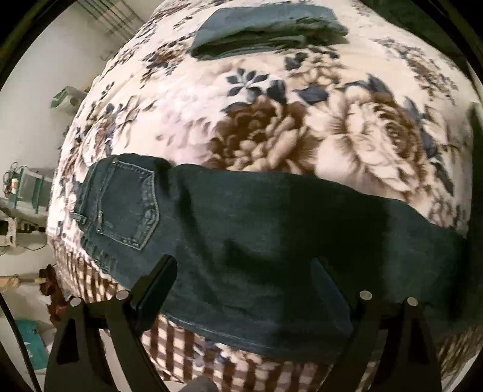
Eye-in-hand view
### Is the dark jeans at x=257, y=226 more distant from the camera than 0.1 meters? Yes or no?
Yes

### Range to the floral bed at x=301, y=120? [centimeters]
20.5 centimeters

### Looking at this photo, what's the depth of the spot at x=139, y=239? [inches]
7.8 inches

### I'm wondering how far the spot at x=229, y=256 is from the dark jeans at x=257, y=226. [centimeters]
3.9 centimeters

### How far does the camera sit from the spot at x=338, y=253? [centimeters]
14.9 centimeters

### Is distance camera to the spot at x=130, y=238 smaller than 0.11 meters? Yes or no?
No

